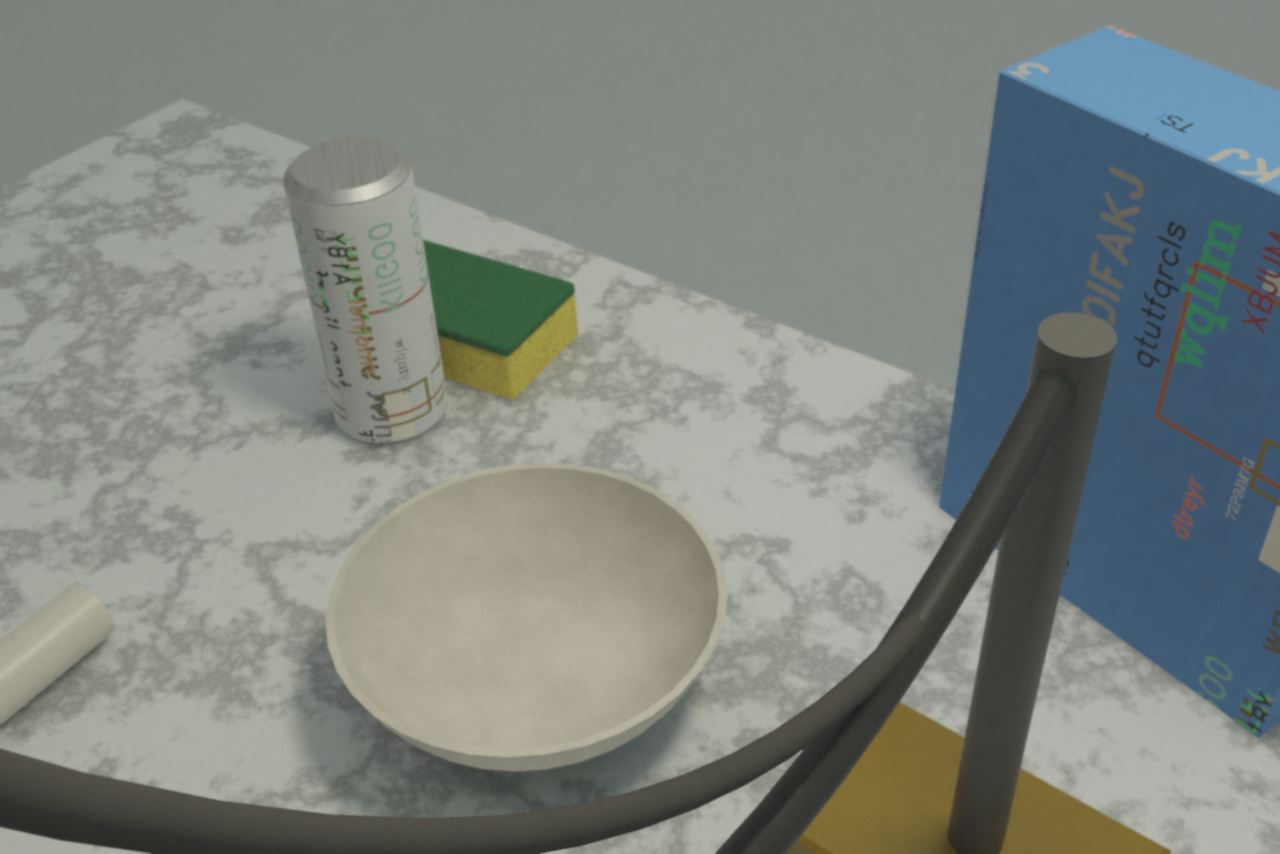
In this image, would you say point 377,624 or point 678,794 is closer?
point 678,794

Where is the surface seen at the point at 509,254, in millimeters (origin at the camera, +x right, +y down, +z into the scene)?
(-72, -95, 772)

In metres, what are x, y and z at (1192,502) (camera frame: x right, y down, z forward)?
(0.191, 0.026, 0.483)

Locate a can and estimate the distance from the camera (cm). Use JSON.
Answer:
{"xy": [368, 287], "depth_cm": 59.0}

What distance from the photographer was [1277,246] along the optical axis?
0.415 metres

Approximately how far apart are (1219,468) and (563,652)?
0.809ft

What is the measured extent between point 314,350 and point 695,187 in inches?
56.20

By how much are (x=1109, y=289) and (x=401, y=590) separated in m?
0.284

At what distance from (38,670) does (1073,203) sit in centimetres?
41.2

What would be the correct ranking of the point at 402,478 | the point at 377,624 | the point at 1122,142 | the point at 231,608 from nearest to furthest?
the point at 1122,142 → the point at 377,624 → the point at 231,608 → the point at 402,478

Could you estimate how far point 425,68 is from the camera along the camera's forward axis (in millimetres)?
2425

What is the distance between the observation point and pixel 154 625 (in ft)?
1.857

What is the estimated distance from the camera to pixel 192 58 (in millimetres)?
2489

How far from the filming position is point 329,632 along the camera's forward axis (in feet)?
1.634

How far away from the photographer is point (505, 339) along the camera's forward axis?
0.655m

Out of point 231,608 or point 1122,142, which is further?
point 231,608

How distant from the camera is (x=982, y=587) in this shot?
22.31 inches

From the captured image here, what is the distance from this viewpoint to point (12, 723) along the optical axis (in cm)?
52.9
